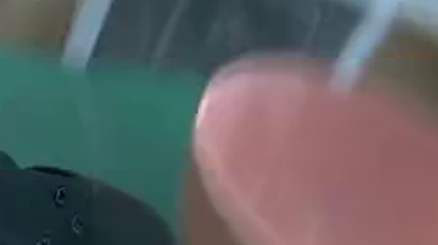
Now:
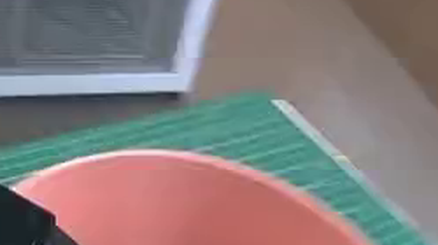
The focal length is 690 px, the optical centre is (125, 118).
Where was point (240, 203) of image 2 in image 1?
[415, 140]
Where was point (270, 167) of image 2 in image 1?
hidden
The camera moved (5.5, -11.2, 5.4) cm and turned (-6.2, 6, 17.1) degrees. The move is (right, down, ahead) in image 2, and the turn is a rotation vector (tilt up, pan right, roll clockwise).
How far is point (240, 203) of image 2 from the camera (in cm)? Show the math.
Match in image 1: (415, 140)
Lens distortion: small
Corrected for the turn = (415, 140) rotated by (6.2, -6, -17.1) degrees = (319, -7)
Shift in y = -7 - 203 = -210 px
Pixels from centre = -7 - 118 = -125 px
Depth = (focal length × move down - pixels from centre × move ahead) / shift = (690 × (-11.2) - (-125) × 5.4) / (-210) = (-7728 - (-675)) / (-210) = -7053 / (-210) = 33.6 cm
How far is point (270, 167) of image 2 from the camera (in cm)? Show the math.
Match in image 1: hidden, so can't triangulate
Estimated depth ≈ 49.0 cm
